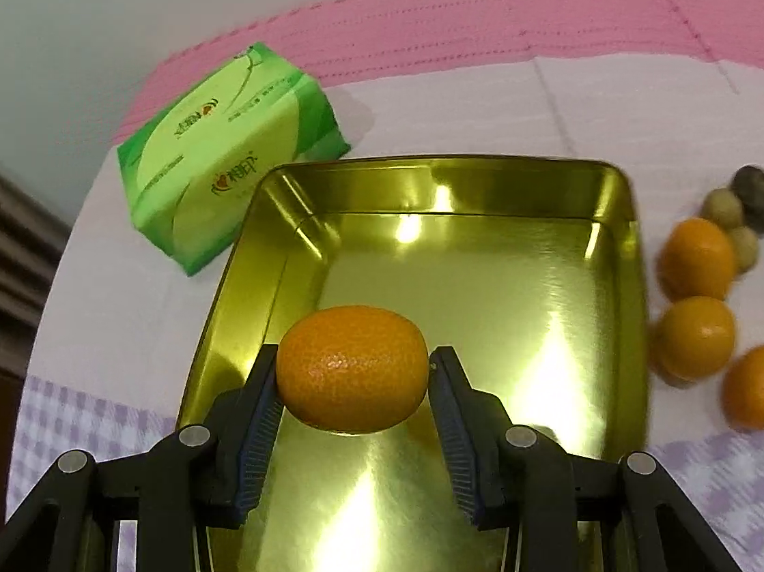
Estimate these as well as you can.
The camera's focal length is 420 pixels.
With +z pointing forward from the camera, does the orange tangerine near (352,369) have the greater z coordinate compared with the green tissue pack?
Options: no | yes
no
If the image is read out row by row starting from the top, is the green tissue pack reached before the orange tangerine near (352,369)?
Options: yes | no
yes
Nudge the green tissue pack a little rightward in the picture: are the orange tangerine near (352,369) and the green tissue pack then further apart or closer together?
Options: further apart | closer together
closer together
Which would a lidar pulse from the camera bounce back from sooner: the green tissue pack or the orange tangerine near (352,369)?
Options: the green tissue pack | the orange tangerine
the orange tangerine
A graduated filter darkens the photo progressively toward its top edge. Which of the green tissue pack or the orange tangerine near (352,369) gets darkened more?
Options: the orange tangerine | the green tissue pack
the green tissue pack
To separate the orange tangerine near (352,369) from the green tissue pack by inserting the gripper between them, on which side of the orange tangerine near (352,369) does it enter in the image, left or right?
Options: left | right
left
